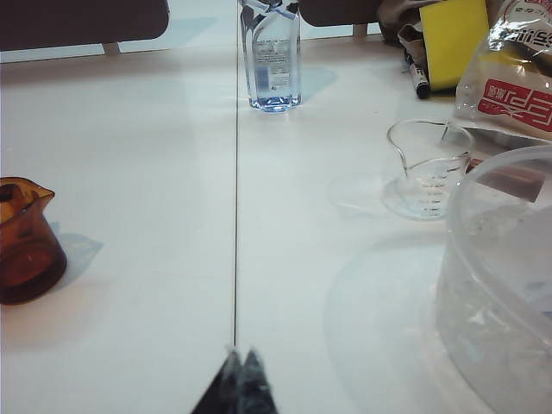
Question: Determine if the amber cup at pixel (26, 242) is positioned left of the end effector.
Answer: yes

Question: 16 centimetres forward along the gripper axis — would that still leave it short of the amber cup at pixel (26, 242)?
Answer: no

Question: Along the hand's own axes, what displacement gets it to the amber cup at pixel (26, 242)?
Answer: 14.7 centimetres to the left / 6.1 centimetres down / 12.5 centimetres forward

